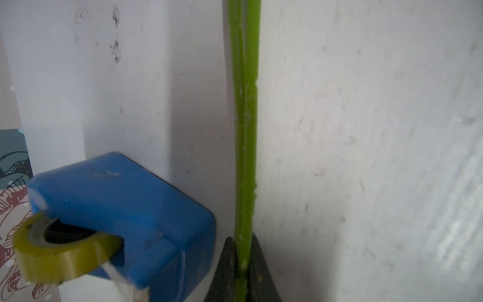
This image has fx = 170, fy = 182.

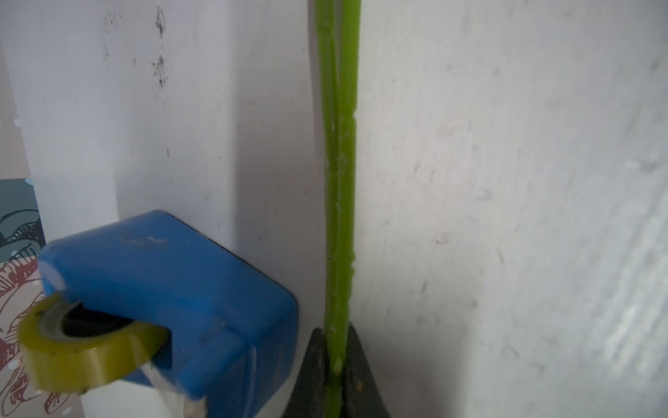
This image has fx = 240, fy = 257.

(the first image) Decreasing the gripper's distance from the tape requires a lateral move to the left.
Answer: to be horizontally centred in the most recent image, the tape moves right.
